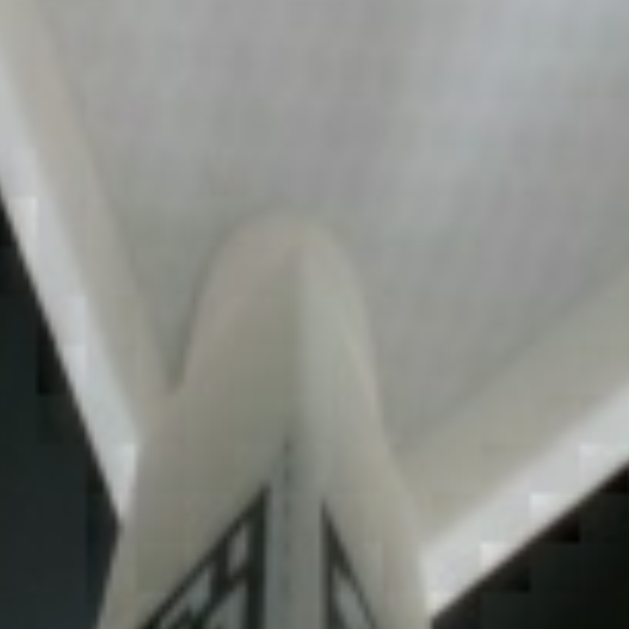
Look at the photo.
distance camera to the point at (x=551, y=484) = 6.0 in.
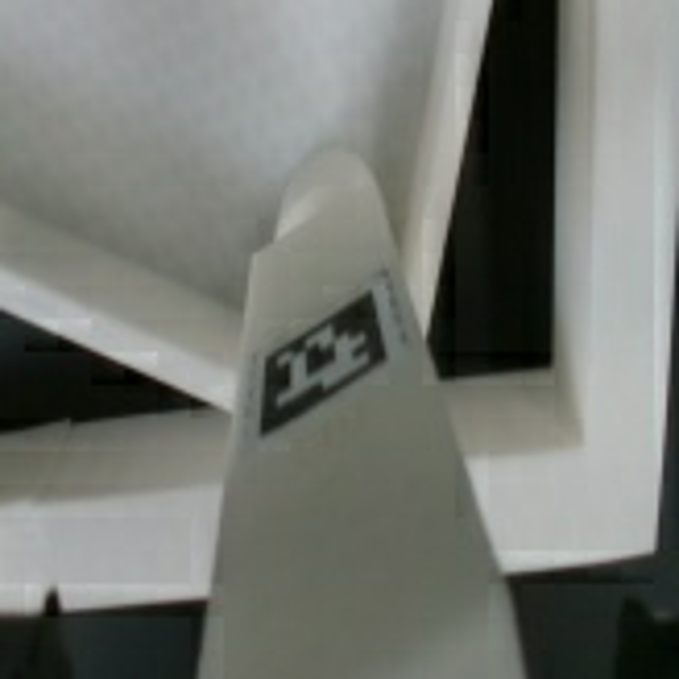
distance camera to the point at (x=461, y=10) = 6.9 in.
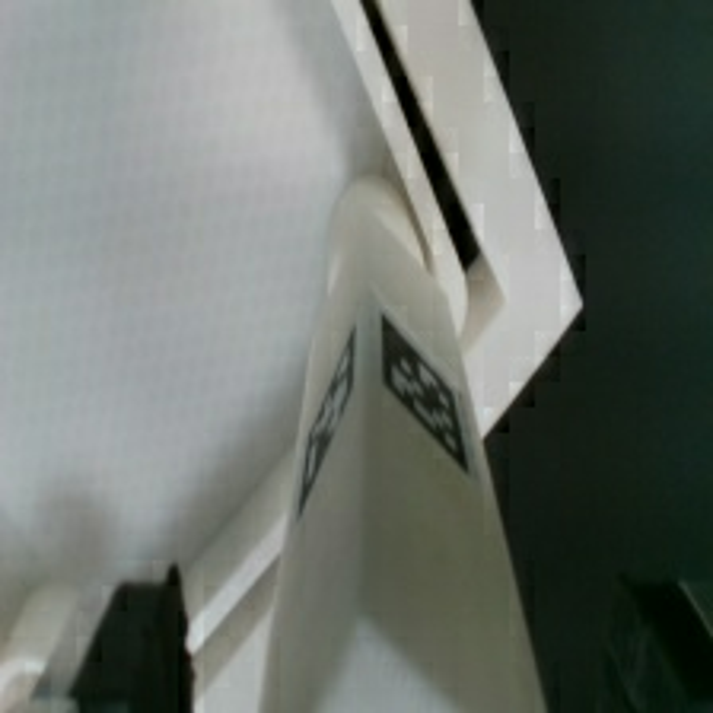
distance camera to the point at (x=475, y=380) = 7.1 in.
